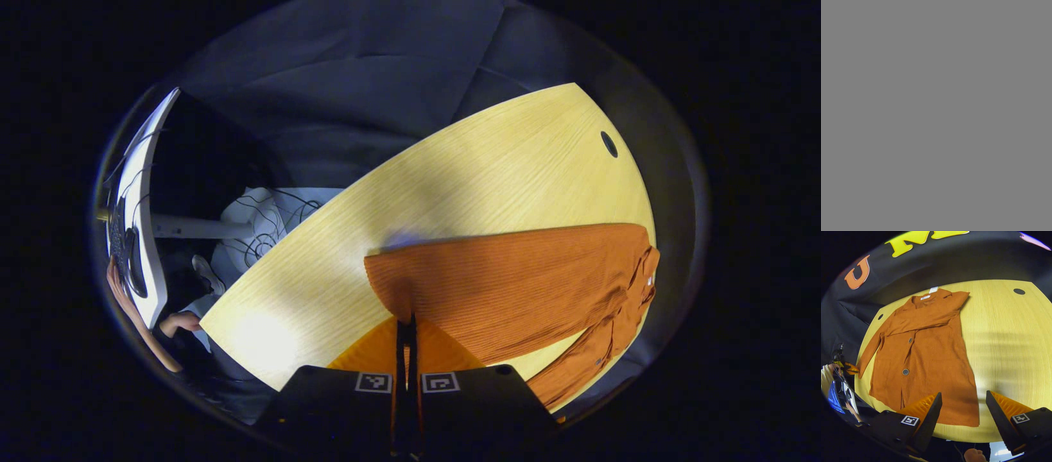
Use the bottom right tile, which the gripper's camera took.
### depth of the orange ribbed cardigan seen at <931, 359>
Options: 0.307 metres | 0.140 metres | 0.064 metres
0.307 metres

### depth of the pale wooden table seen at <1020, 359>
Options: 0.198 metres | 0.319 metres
0.198 metres

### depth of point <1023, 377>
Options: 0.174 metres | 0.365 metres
0.174 metres

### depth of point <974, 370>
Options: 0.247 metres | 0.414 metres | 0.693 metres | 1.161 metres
0.247 metres

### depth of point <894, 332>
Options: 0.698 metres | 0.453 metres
0.453 metres

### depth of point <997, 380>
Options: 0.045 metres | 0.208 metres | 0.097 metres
0.208 metres

